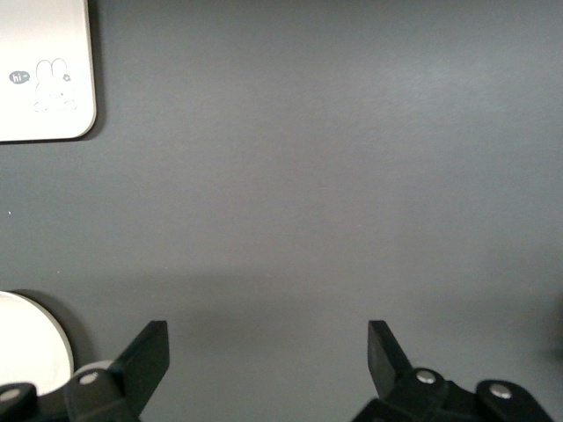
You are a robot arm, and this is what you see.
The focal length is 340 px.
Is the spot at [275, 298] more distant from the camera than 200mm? Yes.
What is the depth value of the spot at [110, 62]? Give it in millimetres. About 414mm.
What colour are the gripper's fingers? Black
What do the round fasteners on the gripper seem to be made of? They seem to be made of metal.
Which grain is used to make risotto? Short-grain rice, such as arborio
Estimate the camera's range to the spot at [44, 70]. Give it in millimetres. About 419mm.
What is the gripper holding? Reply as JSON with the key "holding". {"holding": null}
